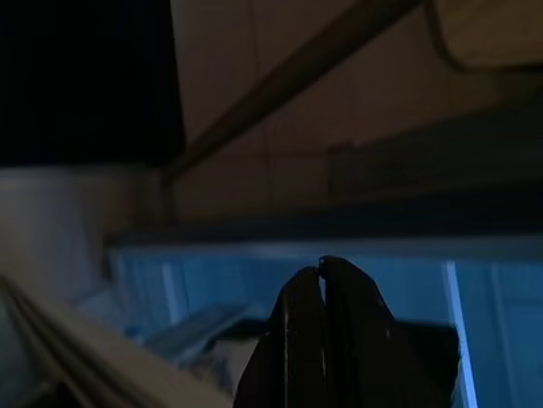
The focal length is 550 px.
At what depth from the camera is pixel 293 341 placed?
0.083 meters

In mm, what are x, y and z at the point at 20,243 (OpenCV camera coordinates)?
(-359, 57, 789)

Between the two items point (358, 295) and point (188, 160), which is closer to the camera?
point (358, 295)

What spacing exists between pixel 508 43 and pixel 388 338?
0.344 m

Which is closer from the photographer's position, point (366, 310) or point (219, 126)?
point (366, 310)

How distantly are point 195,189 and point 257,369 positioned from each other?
0.851 metres

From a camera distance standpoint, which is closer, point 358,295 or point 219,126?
point 358,295

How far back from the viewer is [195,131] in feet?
3.007

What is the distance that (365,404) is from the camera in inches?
2.78

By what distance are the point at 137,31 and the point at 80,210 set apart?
0.953ft

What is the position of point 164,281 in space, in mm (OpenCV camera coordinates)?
(-168, 121, 863)

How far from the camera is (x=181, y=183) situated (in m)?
0.903

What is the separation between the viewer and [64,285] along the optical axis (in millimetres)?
809

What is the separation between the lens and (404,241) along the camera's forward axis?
25.4 cm

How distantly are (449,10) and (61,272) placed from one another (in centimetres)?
66.4

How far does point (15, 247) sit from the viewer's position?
0.786 meters

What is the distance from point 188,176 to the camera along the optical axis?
2.978ft

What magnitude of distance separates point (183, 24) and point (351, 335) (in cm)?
92.4

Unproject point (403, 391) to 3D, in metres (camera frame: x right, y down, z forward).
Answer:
(0.018, 0.025, 0.074)

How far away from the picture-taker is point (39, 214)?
80.4 centimetres

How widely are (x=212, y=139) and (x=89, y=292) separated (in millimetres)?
296
